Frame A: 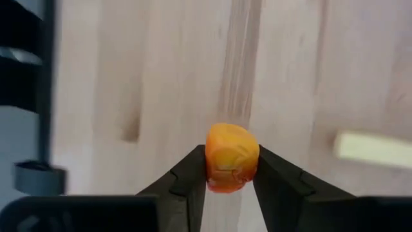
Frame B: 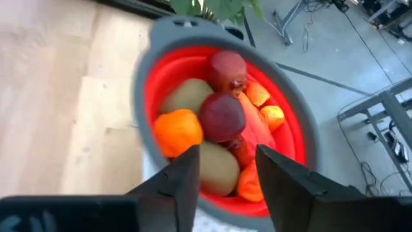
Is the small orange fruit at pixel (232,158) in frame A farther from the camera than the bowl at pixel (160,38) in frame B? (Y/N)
N
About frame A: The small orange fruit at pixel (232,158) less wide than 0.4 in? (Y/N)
N
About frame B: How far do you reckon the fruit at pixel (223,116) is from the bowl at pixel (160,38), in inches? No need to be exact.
3
